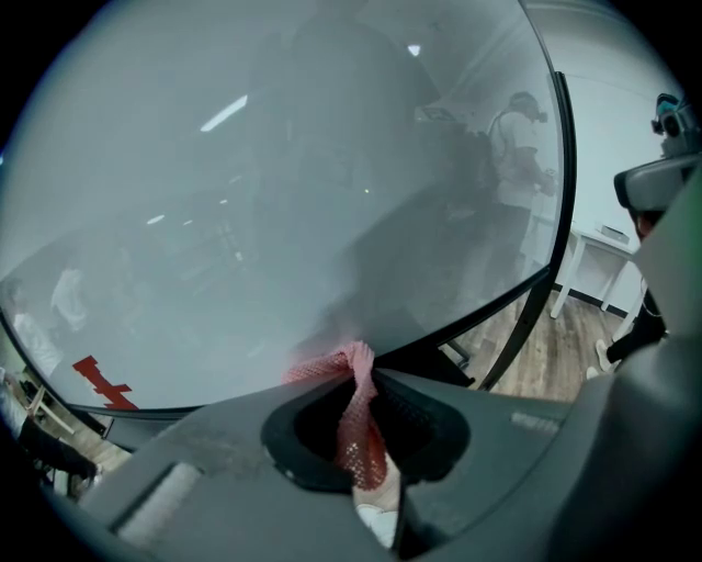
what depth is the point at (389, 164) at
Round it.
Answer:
6 cm
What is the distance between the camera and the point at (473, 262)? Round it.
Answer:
11 cm
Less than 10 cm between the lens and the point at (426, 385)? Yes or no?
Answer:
yes
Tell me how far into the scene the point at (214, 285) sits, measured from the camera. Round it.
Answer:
7 cm
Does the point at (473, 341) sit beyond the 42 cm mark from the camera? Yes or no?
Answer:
yes
